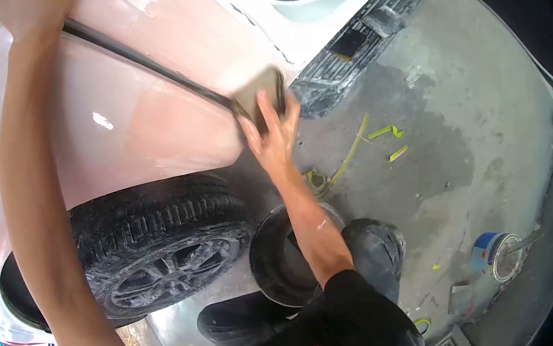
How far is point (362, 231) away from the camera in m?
0.415

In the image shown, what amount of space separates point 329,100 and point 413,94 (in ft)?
1.799

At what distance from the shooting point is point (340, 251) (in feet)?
1.249

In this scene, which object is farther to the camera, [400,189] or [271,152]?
[400,189]

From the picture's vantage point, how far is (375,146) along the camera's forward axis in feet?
2.645

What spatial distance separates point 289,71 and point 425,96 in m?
0.741

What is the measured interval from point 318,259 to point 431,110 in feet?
2.624

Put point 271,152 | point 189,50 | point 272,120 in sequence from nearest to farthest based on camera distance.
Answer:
point 189,50
point 272,120
point 271,152

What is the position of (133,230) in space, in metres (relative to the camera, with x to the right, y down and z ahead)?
(-0.293, 0.124, 0.368)

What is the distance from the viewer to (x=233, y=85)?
0.932 ft

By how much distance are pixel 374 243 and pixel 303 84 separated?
42.9 centimetres

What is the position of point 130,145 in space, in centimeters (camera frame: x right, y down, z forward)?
(-17.6, -3.2, 21.8)

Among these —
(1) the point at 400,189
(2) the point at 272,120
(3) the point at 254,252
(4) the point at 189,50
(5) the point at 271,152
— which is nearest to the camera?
(4) the point at 189,50

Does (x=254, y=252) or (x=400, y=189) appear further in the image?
(x=400, y=189)

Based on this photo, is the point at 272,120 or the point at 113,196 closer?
the point at 272,120

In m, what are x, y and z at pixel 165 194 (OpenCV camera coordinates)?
(-0.253, 0.052, 0.452)

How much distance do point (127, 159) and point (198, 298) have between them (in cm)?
107.9

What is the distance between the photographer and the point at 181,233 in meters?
0.435

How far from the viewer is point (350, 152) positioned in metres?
0.844

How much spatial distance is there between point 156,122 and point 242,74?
5.31 inches

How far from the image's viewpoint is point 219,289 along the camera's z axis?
0.943 meters

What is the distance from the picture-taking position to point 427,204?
680 millimetres

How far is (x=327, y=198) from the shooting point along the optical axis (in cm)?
83.7
